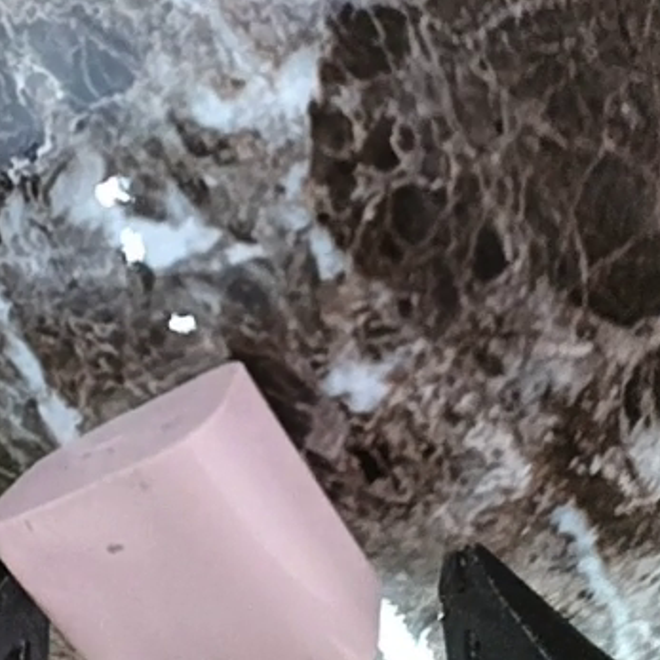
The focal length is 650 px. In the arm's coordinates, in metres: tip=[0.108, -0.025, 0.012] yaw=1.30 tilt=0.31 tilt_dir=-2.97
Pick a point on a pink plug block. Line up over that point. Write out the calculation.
Pink plug block: at (175, 537)
Spot straight below the gripper: (254, 585)
Gap right in the image ≈ -0.006 m
Gap up in the image ≈ 0.023 m
Image right, in the arm's axes = (cos(yaw), sin(yaw)) = (cos(1.30), sin(1.30)) = (0.267, 0.964)
Image up, in the arm's axes = (-sin(yaw), cos(yaw)) = (-0.964, 0.267)
Move = gap right · image right + gap up · image up = -0.006 · (0.267, 0.964) + 0.023 · (-0.964, 0.267) = (-0.024, 0.000) m
New position = tip + move = (0.108, -0.025) + (-0.024, 0.000) = (0.084, -0.025) m
Distance to move = √((-0.024)² + 0.000²) = 0.024 m
Lined up before moving (within 0.02 m)? 0.024 ≥ 0.02, so no
